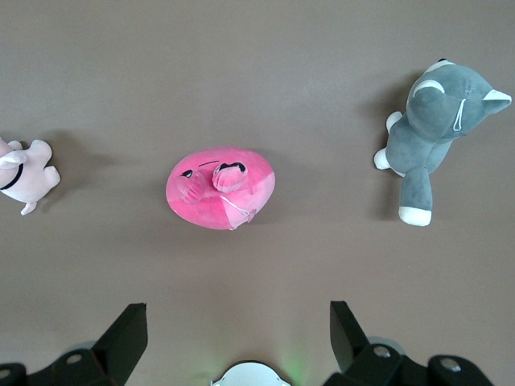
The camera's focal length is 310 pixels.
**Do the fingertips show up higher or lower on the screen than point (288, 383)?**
higher

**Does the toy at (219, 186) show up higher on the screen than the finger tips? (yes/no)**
yes

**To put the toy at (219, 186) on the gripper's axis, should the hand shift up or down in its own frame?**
up

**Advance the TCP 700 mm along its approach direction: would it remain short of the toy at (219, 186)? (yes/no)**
no

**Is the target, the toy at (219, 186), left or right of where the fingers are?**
left

